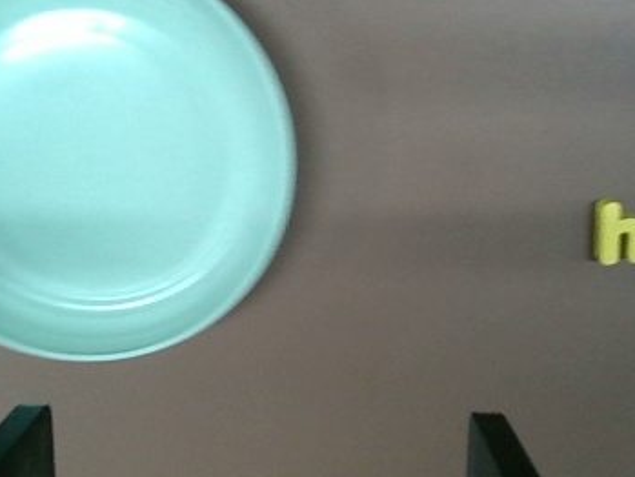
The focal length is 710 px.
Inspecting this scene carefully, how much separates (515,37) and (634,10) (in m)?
0.058

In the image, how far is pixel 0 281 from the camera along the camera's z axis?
0.356m

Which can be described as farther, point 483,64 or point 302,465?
point 302,465

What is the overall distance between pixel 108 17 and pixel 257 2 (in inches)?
2.75

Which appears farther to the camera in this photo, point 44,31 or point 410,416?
point 410,416

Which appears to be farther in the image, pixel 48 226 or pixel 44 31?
pixel 48 226

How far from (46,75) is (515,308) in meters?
0.266

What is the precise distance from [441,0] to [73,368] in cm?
26.9

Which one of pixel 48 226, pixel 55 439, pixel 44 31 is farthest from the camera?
pixel 55 439

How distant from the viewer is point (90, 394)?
0.389 meters

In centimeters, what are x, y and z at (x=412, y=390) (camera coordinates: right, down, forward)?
(5.1, 8.2, 39.4)

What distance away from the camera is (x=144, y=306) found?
36.2 cm

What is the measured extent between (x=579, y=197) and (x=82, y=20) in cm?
26.0

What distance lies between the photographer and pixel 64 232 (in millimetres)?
353

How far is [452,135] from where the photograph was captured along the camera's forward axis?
1.143 ft

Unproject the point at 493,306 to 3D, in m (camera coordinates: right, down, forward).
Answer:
(0.093, 0.035, 0.380)

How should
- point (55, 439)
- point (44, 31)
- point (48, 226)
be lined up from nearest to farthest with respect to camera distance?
point (44, 31) < point (48, 226) < point (55, 439)

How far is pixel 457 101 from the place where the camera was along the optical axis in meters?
0.343

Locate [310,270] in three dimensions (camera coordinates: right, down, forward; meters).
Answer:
(-0.004, 0.016, 0.369)

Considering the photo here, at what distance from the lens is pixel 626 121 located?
0.349 m

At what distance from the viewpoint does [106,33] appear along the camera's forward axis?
321 millimetres

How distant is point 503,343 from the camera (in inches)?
15.23
